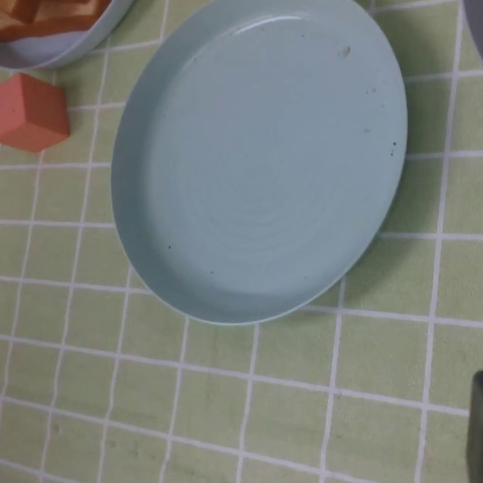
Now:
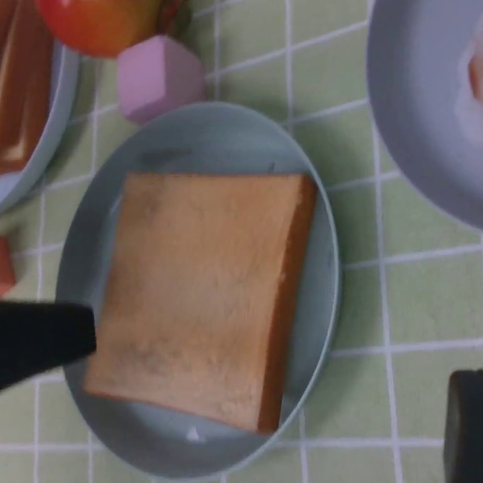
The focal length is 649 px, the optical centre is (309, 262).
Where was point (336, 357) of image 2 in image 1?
[386, 239]
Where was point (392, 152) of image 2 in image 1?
[481, 45]
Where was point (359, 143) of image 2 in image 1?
[443, 38]
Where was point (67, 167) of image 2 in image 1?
[135, 30]
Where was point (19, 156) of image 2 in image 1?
[90, 12]
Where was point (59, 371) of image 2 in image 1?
[103, 227]
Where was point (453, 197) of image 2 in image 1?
out of view
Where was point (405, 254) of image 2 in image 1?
[472, 151]
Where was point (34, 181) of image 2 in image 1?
[100, 41]
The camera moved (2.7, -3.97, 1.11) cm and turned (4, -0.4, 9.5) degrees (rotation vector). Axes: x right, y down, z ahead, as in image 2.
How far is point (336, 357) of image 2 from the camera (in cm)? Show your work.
Same point in image 1: (386, 239)
Lens distortion: small
With the camera's turn undone = (386, 239) rotated by (-4, 0.4, -9.5) degrees = (389, 271)
Shift in y = 271 - 357 = -86 px
Pixels from centre = 271 - 262 = 9 px
Depth = (focal length * move down - pixels from centre * move ahead) / shift = (649 * (-3.97) - 9 * 1.11) / (-86) = (-2576.53 - 9.99) / (-86) = -2586.52 / (-86) = 30.1 cm
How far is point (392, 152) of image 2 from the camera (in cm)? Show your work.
Same point in image 1: (481, 45)
Lens distortion: small
With the camera's turn undone = (481, 45) rotated by (-4, 0.4, -9.5) degrees = (448, 69)
Shift in y = 69 - 152 = -83 px
Pixels from centre = 69 - 262 = -193 px
Depth = (focal length * move down - pixels from centre * move ahead) / shift = (649 * (-3.97) - (-193) * 1.11) / (-83) = (-2576.53 - (-214.23)) / (-83) = -2362.3 / (-83) = 28.5 cm
